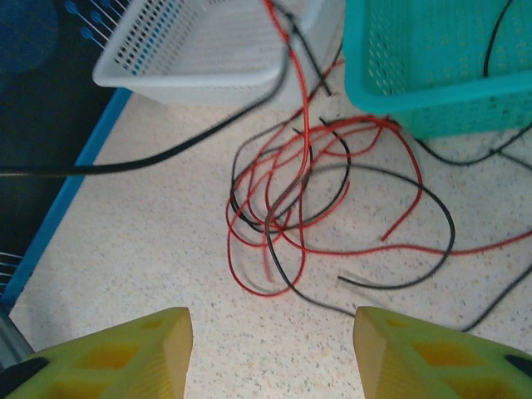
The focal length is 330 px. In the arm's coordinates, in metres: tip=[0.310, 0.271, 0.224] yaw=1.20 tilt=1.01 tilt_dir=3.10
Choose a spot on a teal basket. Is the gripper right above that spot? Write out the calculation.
Teal basket: pixel (414, 53)
Where the gripper would land: (392, 349)
Gap right in the image ~ 0.076 m
Gap up in the image ~ 0.285 m
Image right, in the arm's axes = (cos(yaw), sin(yaw)) = (cos(1.20), sin(1.20)) = (0.362, 0.932)
Image up, in the arm's axes = (-sin(yaw), cos(yaw)) = (-0.932, 0.362)
Move = gap right * image right + gap up * image up = 0.076 * (0.362, 0.932) + 0.285 * (-0.932, 0.362) = (-0.238, 0.174) m
New position = tip + move = (0.310, 0.271) + (-0.238, 0.174) = (0.072, 0.445) m
Distance to move = sqrt((-0.238)**2 + 0.174**2) = 0.295 m
Lined up (within 0.02 m)? 0.295 >= 0.02, so no
